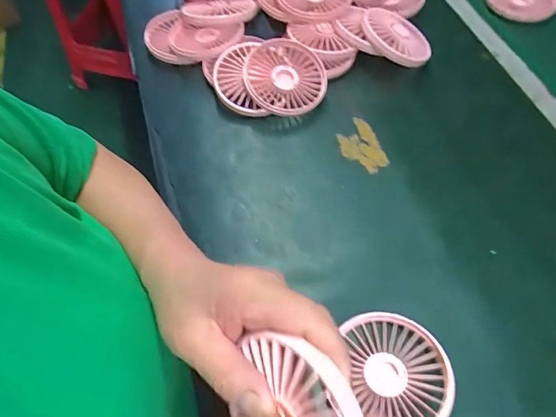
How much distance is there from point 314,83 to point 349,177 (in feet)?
0.381

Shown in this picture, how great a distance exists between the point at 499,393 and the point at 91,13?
123.4cm

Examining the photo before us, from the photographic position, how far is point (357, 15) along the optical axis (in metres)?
0.476

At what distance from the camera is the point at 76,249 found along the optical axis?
229 mm

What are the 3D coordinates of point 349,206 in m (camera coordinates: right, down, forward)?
(0.067, -0.002, 0.374)

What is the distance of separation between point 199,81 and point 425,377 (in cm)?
36.6

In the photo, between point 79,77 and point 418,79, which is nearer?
point 418,79

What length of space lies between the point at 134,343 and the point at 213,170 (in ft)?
0.649

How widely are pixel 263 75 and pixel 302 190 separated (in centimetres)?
13.5

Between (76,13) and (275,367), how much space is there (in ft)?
4.110

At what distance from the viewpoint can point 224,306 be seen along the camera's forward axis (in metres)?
0.204

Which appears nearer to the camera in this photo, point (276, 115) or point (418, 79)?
point (276, 115)

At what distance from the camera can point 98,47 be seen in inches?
45.23

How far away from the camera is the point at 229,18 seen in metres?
0.433

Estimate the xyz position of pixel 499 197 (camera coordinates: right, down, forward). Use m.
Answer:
(0.205, -0.010, 0.370)

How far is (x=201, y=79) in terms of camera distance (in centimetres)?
44.6

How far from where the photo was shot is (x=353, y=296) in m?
0.324

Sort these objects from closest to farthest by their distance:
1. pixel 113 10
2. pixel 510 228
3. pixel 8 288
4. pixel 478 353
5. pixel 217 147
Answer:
pixel 8 288, pixel 478 353, pixel 510 228, pixel 217 147, pixel 113 10

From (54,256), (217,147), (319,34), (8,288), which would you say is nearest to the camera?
(8,288)

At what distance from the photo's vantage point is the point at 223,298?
8.04 inches

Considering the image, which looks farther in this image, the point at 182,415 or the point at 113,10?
the point at 113,10

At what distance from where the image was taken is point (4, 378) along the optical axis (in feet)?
0.577

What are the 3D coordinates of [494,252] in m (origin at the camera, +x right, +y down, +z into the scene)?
(0.188, 0.038, 0.348)
